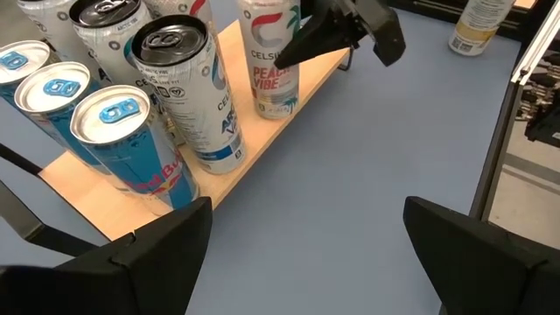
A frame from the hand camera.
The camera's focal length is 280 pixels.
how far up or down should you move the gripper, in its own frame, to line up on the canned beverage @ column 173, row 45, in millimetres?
Up by 63 mm
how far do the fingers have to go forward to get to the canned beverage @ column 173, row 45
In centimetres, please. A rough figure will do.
10 cm
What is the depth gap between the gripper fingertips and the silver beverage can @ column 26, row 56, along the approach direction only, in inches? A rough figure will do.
5 in
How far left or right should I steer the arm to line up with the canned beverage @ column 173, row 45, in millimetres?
Left by 83 mm
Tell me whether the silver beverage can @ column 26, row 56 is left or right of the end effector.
Left
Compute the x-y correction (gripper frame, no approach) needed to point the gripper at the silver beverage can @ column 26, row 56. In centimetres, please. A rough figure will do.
Left by 21 cm and up by 6 cm
